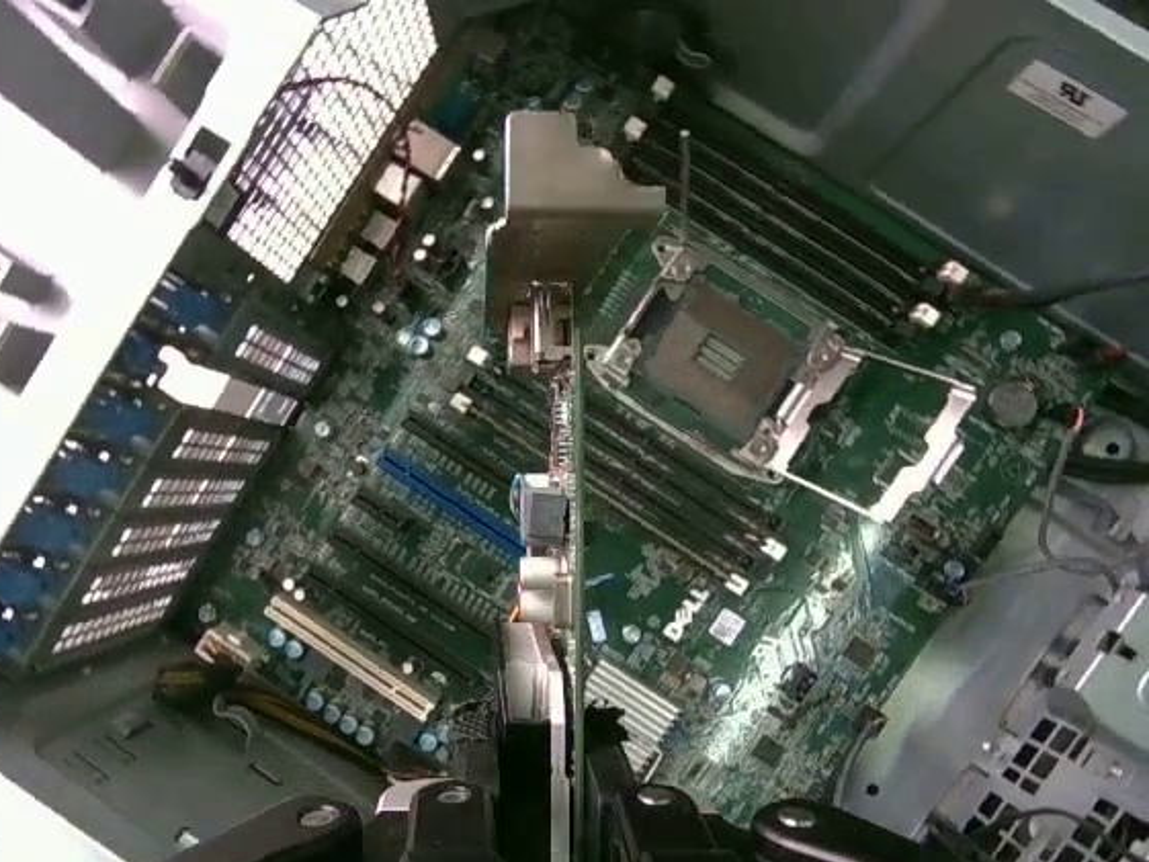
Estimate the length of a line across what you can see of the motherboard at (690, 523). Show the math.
Actual size ≈ 30.1 cm
Opposite edges: (312, 289), (911, 660)
Size in pixels = √((911 − 312)² + (660 − 289)²) = 705 px
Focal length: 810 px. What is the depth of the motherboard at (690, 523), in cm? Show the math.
Distance from the camera = focal length × actual size ÷ size in pixels = 810 × 30.1 ÷ 705 = 34.6 cm
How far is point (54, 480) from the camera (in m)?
0.240
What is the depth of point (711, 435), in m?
0.349
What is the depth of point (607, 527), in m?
0.354
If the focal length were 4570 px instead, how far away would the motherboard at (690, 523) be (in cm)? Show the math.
Distance from the camera = focal length × actual size ÷ size in pixels = 4570 × 30.1 ÷ 705 = 195.1 cm
